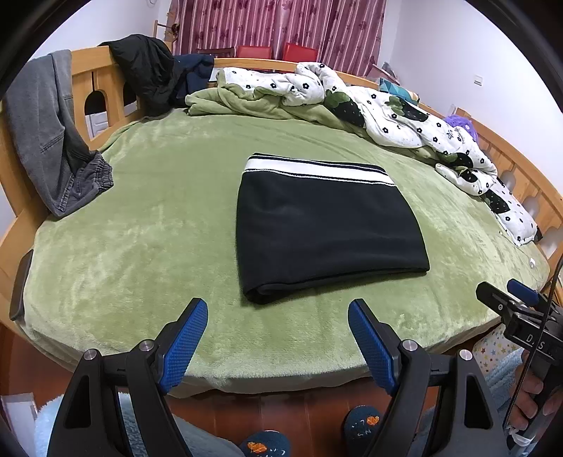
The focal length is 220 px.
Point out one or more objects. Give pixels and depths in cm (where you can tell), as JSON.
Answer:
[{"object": "black pants", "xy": [324, 231], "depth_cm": 30.3}, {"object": "black jacket", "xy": [147, 73]}, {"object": "green bed cover", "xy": [140, 239], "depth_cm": 28.6}, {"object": "rumpled floral quilt", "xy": [404, 116], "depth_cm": 70.5}]

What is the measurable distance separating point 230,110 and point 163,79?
0.347 metres

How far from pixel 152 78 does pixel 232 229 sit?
799 mm

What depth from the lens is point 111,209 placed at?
32.3 centimetres

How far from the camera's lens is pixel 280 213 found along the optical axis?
1.046 ft

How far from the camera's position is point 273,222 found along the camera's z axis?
302mm

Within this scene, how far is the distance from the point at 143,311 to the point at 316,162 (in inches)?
15.37

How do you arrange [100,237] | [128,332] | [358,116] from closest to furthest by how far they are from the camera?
[128,332] < [100,237] < [358,116]

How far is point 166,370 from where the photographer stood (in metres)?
0.061

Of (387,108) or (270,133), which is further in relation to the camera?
(387,108)

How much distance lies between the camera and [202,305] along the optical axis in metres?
0.107

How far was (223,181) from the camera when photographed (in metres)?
0.418

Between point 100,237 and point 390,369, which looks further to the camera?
point 100,237

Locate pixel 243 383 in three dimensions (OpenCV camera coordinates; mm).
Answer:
(-41, 164, 214)

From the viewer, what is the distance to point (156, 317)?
21.4cm

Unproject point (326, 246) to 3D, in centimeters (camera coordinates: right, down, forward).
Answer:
(6.4, 0.3, 28.2)

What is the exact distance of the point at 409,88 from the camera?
59.52 inches

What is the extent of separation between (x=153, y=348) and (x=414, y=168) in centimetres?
91.2
